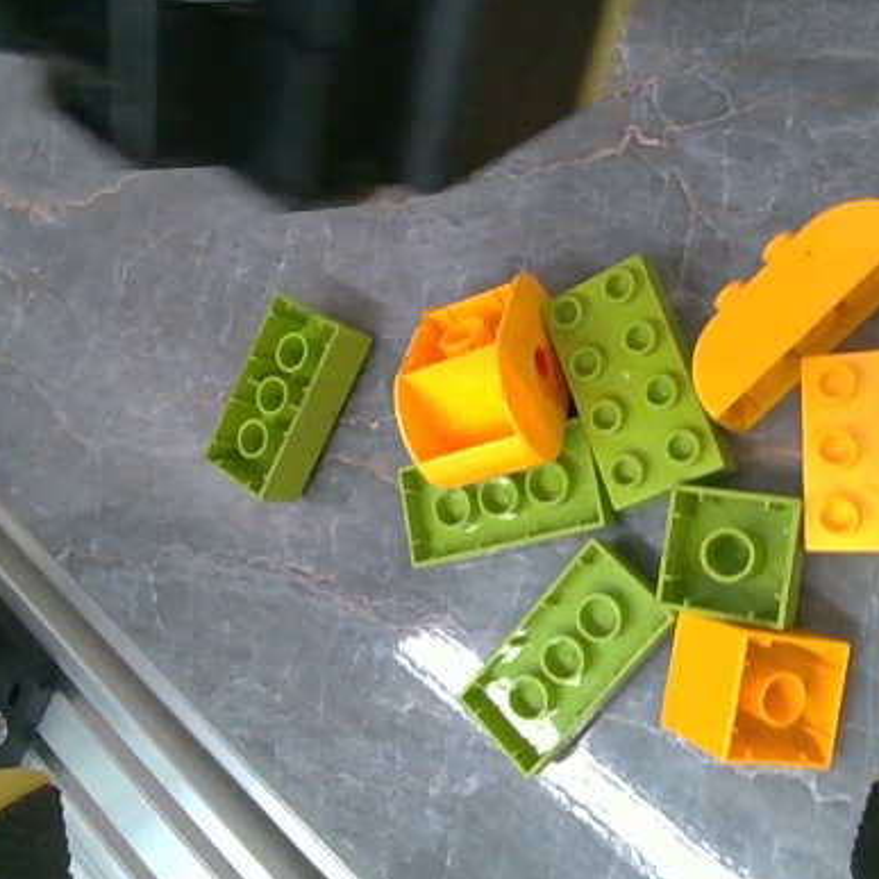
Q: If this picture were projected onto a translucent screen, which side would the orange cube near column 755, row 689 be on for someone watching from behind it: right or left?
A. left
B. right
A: A. left
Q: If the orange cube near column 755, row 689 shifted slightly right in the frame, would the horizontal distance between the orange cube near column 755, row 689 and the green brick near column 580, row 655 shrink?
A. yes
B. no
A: B. no
